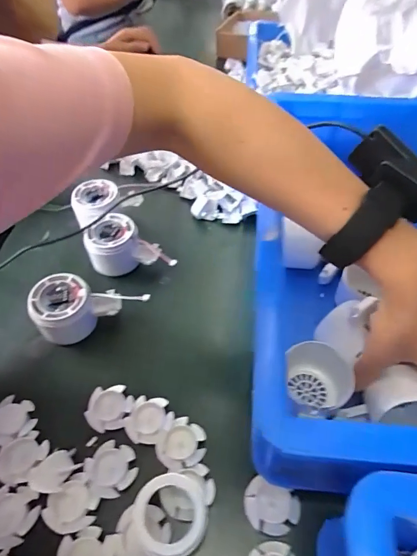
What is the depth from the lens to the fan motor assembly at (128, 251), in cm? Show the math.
Edges: (88, 259), (175, 259)
Actual size parallel to the image plane ≈ 10.2 cm
Size in the image = 175 - 88 = 87 px
Focal length ≈ 380 px
Distance = focal length · actual size / size in the image = 380 · 10.2 / 87 = 44.6 cm
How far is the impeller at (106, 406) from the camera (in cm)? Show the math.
Edges: (86, 408), (131, 408)
Actual size parallel to the image plane ≈ 4.1 cm
Size in the image = 131 - 86 = 45 px
Distance = focal length · actual size / size in the image = 380 · 4.1 / 45 = 34.6 cm
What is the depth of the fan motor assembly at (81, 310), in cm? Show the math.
Edges: (62, 346), (148, 294)
Actual size parallel to the image plane ≈ 10.2 cm
Size in the image = √((148 - 62)² + (346 - 294)²) = 100 px
Distance = focal length · actual size / size in the image = 380 · 10.2 / 100 = 38.8 cm
